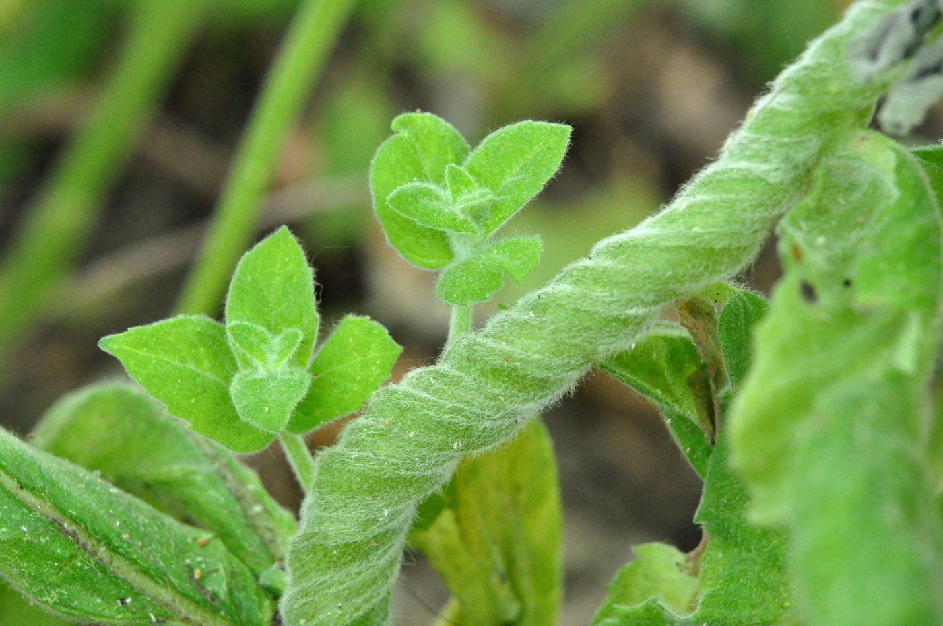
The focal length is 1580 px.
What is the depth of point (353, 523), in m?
0.153
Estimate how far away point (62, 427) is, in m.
0.183
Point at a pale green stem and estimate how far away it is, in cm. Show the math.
Position in the image: (467, 311)
Endpoints: (457, 338), (463, 233)
Size in pixels = sqrt((463 - 457)^2 + (338 - 233)^2) = 105 px
Physical size ≈ 1.1 cm
Depth = focal length * physical size / size in pixels = 1580 * 1.1 / 105 = 16.6 cm
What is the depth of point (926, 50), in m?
0.140
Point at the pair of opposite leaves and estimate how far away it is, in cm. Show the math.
Position in the image: (257, 355)
Endpoints: (127, 369), (399, 346)
Size in pixels = sqrt((399 - 127)^2 + (369 - 346)^2) = 273 px
Physical size ≈ 2.7 cm
Depth = focal length * physical size / size in pixels = 1580 * 2.7 / 273 = 15.6 cm
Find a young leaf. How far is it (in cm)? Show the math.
Position in the image: (167, 468)
Endpoints: (56, 404), (285, 539)
Size in pixels = sqrt((285 - 56)^2 + (539 - 404)^2) = 266 px
Physical size ≈ 3.1 cm
Depth = focal length * physical size / size in pixels = 1580 * 3.1 / 266 = 18.4 cm
